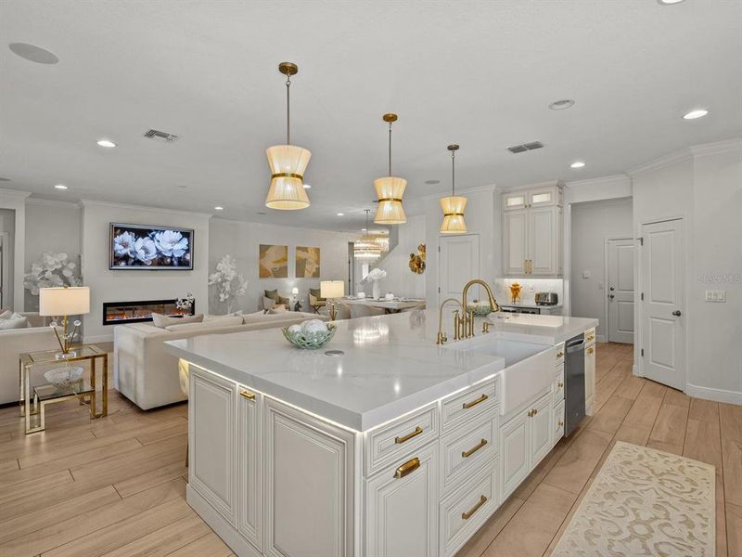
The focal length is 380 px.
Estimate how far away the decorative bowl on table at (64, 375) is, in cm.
348.6
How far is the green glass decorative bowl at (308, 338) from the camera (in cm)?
209.2
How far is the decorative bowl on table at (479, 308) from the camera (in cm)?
339.6
